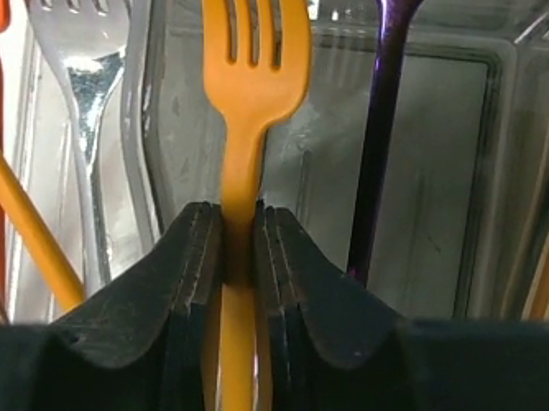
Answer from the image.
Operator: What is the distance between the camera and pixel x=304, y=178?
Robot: Approx. 18.9 cm
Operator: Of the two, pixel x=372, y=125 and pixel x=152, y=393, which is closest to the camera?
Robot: Pixel x=152, y=393
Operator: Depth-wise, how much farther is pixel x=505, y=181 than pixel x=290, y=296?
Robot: Approx. 8.5 cm
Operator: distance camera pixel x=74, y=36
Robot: Approx. 13.6 cm
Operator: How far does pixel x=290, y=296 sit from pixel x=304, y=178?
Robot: Approx. 10.0 cm
